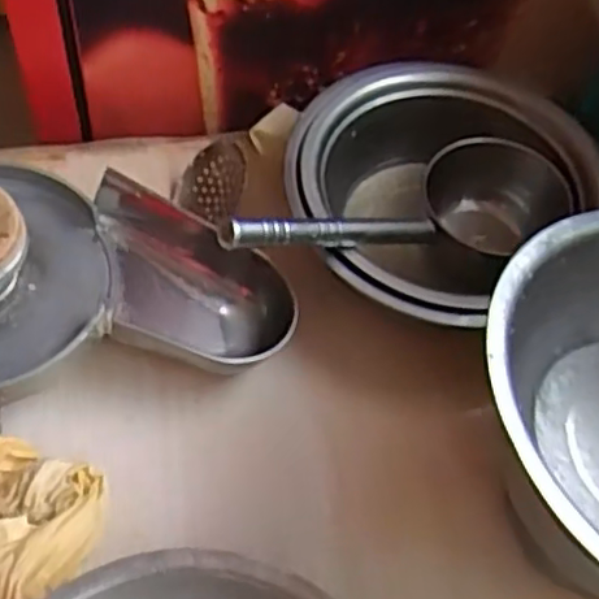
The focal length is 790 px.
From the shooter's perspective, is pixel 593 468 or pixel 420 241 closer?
pixel 593 468

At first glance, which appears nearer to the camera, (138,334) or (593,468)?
(593,468)

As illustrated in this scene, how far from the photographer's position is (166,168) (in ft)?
2.855

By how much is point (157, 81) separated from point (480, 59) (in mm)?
367

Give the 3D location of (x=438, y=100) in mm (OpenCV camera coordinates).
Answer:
(148, -211, 865)

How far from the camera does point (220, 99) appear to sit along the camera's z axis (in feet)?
3.037

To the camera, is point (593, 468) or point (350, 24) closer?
point (593, 468)

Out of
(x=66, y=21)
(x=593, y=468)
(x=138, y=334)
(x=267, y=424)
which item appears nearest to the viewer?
(x=593, y=468)

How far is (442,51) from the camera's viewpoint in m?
0.908

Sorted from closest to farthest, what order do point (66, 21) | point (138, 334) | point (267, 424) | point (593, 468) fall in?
1. point (593, 468)
2. point (138, 334)
3. point (267, 424)
4. point (66, 21)

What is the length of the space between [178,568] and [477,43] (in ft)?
2.154

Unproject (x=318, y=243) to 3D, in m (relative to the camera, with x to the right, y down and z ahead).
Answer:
(0.016, -0.047, 0.685)

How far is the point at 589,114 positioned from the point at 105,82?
586mm

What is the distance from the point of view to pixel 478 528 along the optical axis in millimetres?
668

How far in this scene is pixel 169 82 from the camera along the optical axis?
2.983 feet

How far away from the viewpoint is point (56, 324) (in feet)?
2.295

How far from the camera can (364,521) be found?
68.8cm

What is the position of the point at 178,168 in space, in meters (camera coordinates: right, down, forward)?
(-0.132, -0.142, 0.867)

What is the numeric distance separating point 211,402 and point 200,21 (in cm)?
39.6

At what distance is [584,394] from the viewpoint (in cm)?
60.0

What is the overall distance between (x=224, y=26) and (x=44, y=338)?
1.257ft

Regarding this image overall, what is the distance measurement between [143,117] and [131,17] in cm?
13.2

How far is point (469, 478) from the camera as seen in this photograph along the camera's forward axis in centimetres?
69.5
